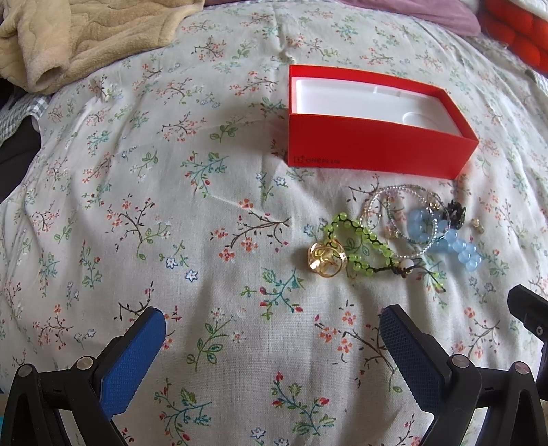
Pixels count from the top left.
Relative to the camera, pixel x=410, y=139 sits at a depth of 0.18 metres.
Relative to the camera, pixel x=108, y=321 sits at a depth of 0.16 metres.
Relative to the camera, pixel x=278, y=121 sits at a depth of 0.24 metres.
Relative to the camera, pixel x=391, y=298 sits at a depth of 0.16 metres.
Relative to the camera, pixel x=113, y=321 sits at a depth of 0.16 metres.
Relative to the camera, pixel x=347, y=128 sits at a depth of 0.18 metres.
